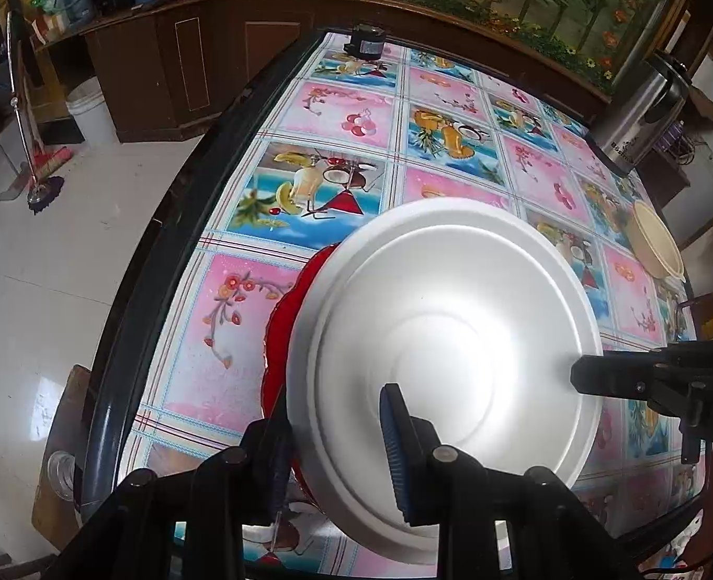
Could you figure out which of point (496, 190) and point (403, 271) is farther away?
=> Point (496, 190) is further.
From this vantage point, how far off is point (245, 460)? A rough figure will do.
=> 3 in or so.
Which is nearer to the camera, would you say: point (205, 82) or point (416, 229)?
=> Pretty sure it's point (416, 229).
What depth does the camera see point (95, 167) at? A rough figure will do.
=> Estimated at 46 in.
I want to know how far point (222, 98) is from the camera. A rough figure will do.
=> About 49 in.
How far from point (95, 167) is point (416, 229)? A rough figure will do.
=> About 72 in, straight-line.
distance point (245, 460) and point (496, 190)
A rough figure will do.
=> ~14 in
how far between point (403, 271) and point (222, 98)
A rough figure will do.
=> That's roughly 62 in.
